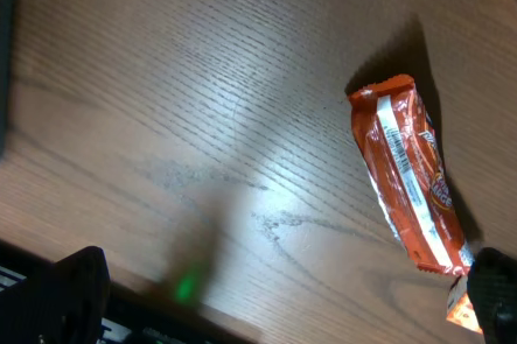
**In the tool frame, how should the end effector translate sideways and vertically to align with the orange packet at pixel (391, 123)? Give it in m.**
0.065 m to the right, 0.024 m down

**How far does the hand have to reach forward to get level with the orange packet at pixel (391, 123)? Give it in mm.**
142 mm

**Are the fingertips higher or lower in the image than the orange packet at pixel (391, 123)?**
lower

